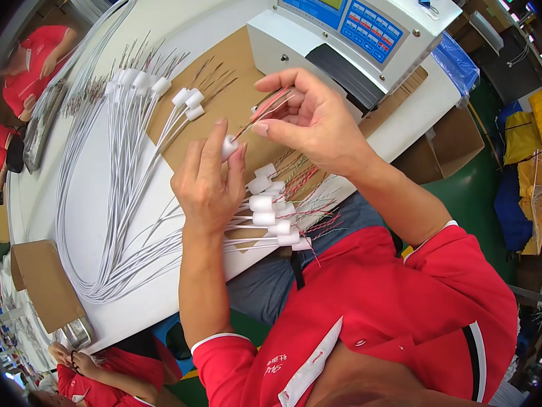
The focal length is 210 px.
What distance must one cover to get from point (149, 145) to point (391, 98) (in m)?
0.507

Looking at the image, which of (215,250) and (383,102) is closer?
(215,250)

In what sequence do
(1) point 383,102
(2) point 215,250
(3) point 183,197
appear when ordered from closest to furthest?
(3) point 183,197
(2) point 215,250
(1) point 383,102

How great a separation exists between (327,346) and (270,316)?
31.4cm

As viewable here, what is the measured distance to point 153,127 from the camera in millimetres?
365

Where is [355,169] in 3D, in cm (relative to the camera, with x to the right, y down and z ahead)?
(8.1, -3.2, 18.8)

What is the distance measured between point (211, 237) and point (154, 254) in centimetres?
18.3

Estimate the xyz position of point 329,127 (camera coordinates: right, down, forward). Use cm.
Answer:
(5.4, -6.9, 17.8)

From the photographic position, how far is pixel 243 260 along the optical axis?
0.349 m

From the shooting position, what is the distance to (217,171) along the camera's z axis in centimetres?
21.2

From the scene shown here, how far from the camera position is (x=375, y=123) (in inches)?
13.27

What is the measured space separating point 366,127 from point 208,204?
1.005ft

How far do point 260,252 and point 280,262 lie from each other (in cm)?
21.2

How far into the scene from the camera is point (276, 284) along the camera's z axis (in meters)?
0.499

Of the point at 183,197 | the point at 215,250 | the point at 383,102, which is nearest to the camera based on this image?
the point at 183,197

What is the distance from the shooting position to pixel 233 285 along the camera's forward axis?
0.478 meters

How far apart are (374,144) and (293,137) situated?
0.240m

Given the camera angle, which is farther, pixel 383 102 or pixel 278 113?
pixel 383 102

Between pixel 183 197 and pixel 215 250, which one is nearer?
pixel 183 197

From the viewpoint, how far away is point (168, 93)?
1.193 ft

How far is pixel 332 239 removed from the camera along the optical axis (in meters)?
0.471

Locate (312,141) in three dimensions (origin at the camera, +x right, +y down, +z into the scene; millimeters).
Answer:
(37, -56, 179)

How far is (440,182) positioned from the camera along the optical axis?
2.709 feet
